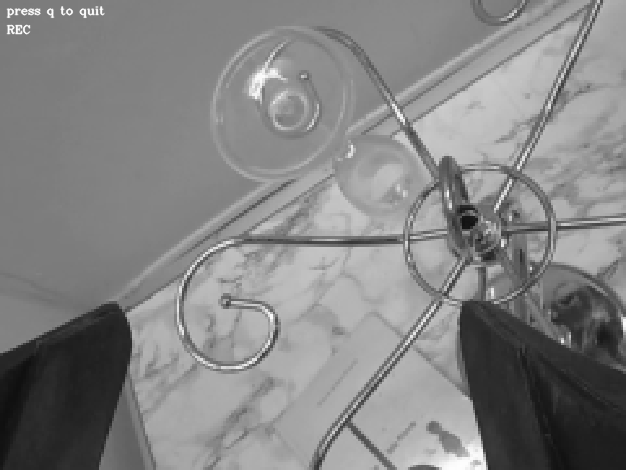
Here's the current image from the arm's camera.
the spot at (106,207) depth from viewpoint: 0.601 m.
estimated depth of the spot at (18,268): 0.624 m.
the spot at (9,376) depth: 0.094 m.
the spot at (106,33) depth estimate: 0.441 m.
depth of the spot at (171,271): 0.699 m.
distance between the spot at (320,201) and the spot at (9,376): 0.545 m.
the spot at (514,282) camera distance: 0.211 m.
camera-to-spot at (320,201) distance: 0.633 m.
